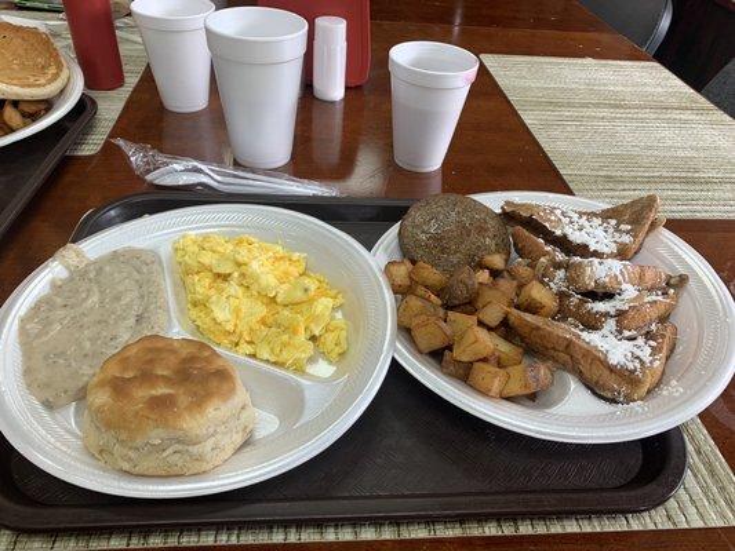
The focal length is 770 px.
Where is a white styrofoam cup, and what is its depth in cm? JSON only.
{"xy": [258, 79], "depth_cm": 52.3}
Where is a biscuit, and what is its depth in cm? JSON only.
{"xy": [166, 408], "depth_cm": 36.5}
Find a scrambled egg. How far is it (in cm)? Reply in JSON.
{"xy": [259, 299], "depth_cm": 47.2}
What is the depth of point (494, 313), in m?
0.43
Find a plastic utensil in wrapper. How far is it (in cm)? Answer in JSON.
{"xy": [214, 174], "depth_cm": 55.0}
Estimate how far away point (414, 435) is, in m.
0.40
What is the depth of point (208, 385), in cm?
37.8
